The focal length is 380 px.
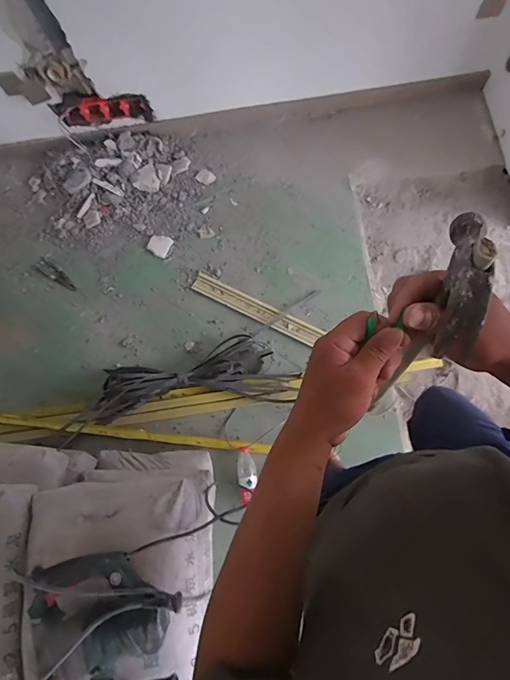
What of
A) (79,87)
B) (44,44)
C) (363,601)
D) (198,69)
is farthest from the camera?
(198,69)

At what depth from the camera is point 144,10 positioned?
4.862ft

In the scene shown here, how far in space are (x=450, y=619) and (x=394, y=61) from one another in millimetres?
2014

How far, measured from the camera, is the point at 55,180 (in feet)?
5.143

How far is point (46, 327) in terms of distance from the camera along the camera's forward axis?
1.461 m

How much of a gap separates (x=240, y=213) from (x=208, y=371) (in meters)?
0.668

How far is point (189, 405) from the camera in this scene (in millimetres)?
1385

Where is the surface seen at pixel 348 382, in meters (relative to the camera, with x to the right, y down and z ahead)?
(0.080, 0.036, 0.328)

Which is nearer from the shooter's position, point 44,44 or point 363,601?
point 363,601

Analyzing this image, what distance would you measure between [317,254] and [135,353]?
0.801m

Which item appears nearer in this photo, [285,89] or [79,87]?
[79,87]

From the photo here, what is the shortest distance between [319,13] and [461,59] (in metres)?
0.603

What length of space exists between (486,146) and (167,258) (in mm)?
1401

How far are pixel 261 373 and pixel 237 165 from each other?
0.929m

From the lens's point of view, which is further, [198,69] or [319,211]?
[198,69]

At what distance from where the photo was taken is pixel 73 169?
5.088 ft

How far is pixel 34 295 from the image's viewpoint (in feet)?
4.880

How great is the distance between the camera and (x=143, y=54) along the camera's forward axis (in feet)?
5.265

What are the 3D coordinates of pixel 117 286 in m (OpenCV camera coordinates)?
(-0.542, -0.209, 1.507)

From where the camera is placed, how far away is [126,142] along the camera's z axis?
158.2 centimetres

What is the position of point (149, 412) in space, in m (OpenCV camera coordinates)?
(-0.378, 0.261, 1.367)

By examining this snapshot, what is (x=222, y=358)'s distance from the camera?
4.483 ft

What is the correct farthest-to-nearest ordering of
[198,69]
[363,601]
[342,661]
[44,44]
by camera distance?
[198,69] > [44,44] > [363,601] > [342,661]
